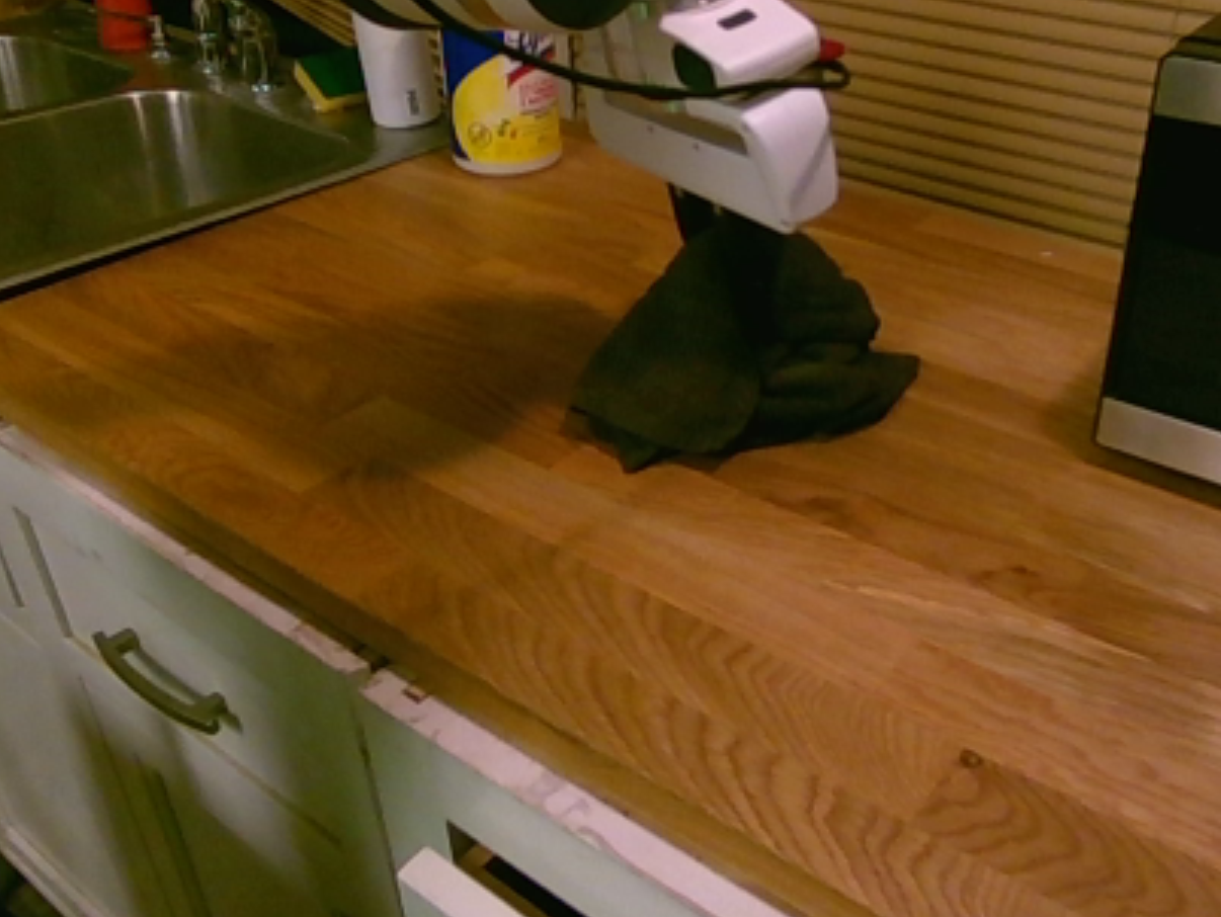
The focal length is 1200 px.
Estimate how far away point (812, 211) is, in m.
0.627
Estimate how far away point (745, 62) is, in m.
0.587
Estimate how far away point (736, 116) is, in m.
0.605
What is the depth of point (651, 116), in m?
0.697
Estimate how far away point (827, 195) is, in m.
0.630
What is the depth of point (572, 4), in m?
0.528
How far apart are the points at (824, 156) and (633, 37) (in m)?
0.116
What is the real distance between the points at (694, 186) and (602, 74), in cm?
9.2
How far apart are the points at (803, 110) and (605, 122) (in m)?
0.177
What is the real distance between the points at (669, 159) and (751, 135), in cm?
10.5
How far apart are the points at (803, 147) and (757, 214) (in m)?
0.052
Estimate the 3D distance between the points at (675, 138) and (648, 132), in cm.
2.9
